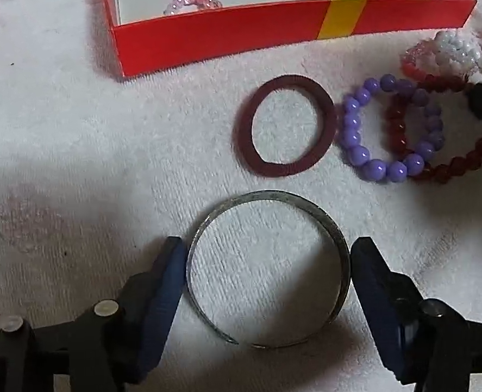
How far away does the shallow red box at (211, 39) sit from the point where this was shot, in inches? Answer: 6.1 in
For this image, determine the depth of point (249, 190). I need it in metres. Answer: 0.138 m
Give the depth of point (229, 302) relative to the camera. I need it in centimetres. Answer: 11.9 cm
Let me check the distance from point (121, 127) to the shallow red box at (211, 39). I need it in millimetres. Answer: 63 mm
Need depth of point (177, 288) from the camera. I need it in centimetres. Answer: 11.0 cm
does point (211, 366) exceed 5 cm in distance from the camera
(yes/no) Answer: yes
